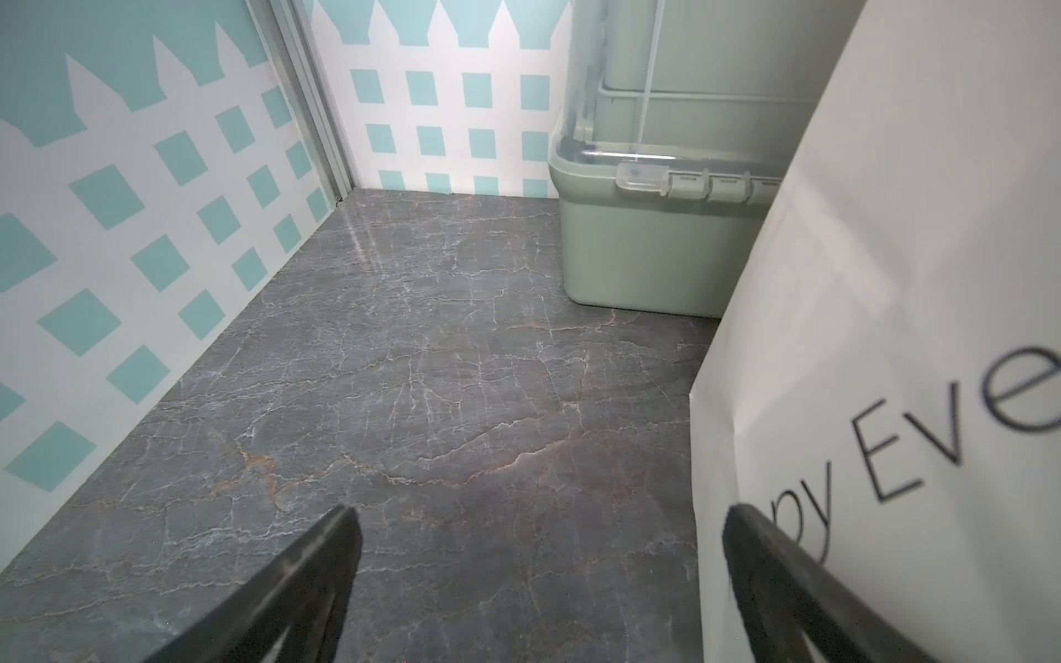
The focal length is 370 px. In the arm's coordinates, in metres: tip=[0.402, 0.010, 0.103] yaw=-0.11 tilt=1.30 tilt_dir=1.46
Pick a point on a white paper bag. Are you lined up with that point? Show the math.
White paper bag: at (875, 396)
Where the gripper would land if lowered straight down: (538, 619)
Offset right in the image ≈ 0.074 m
Offset up in the image ≈ 0.013 m
Image right, in the arm's axes = (cos(yaw), sin(yaw)) = (cos(-0.11), sin(-0.11)) = (0.994, -0.110)
Image up, in the arm's axes = (-sin(yaw), cos(yaw)) = (0.110, 0.994)
Move = offset right · image right + offset up · image up = 0.074 · (0.994, -0.110) + 0.013 · (0.110, 0.994) = (0.075, 0.005) m
New position = tip + move = (0.402, 0.010) + (0.075, 0.005) = (0.477, 0.015) m
Distance to move = √(0.075² + 0.005²) = 0.075 m
Lined up (within 0.02 m)? 0.075 ≥ 0.02, so no
